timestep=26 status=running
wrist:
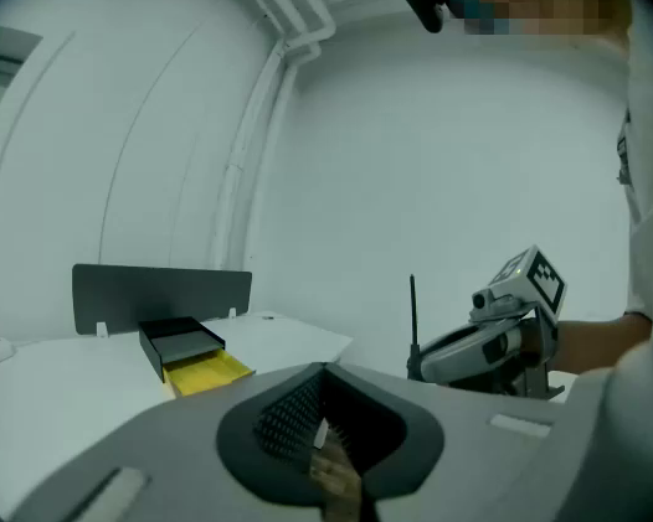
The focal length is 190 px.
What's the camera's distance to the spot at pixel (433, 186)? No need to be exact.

88 centimeters or so.

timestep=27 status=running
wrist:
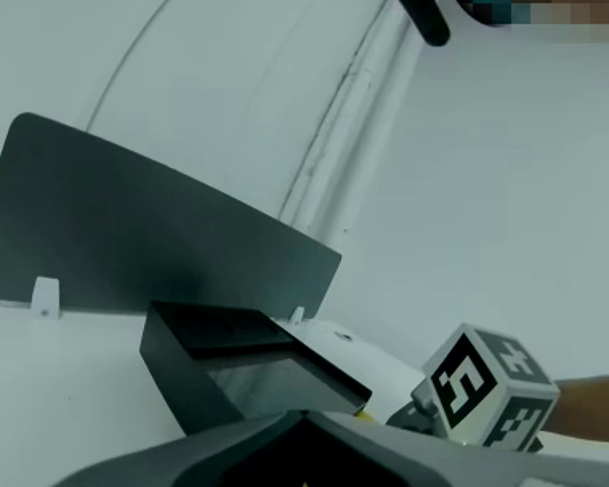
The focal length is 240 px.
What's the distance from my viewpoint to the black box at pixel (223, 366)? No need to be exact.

24 centimeters from the camera.

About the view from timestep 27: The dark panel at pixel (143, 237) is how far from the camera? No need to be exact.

About 34 centimeters from the camera.

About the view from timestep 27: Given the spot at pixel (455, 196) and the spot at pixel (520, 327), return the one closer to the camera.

That's the spot at pixel (520, 327).

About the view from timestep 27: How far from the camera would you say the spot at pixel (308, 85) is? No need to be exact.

Roughly 66 centimeters.

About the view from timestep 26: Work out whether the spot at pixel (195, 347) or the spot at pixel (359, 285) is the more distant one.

Looks like the spot at pixel (359, 285).

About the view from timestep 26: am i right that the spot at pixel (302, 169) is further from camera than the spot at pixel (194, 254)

Yes.

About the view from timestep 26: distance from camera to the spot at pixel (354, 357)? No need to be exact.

The depth is 96 centimeters.

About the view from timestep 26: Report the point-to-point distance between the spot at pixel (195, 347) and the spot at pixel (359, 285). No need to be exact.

Straight line: 79 centimeters.

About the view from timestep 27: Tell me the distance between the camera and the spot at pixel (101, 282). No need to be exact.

30 centimeters from the camera.

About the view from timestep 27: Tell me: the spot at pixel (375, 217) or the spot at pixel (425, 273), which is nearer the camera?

The spot at pixel (425, 273) is closest.

